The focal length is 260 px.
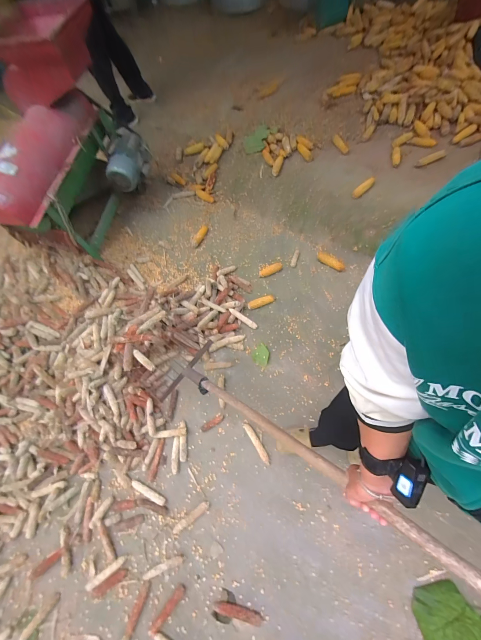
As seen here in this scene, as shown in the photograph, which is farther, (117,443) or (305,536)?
(117,443)

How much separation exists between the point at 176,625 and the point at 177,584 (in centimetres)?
10.9

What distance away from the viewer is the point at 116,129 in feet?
4.88

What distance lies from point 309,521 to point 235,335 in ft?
2.71

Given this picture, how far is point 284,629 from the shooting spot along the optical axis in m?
0.89

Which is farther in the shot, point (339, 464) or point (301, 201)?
point (301, 201)

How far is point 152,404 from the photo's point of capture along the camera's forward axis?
118.7 centimetres

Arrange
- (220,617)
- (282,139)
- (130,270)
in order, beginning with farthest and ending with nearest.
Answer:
(282,139) > (130,270) > (220,617)

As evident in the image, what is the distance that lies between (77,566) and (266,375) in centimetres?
106.2

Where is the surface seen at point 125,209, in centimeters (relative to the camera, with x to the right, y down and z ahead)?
(-76.3, -73.1, 173.4)

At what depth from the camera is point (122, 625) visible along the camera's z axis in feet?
3.08

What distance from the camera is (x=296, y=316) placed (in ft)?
4.52

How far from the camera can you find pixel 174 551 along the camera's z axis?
1005mm

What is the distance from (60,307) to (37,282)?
6.95 inches

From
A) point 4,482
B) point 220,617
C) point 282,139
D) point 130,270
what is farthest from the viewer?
point 282,139

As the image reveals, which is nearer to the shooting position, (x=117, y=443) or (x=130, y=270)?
(x=117, y=443)

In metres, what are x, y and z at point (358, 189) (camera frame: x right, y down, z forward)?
(0.702, -0.781, 1.562)

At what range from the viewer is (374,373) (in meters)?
0.29

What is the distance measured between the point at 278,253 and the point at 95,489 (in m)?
1.47

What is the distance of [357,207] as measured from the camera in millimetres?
1538

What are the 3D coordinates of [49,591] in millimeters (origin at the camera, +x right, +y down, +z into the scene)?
(-736, 1048, 1009)

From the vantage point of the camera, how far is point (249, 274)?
4.916 ft

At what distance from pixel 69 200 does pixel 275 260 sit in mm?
1206
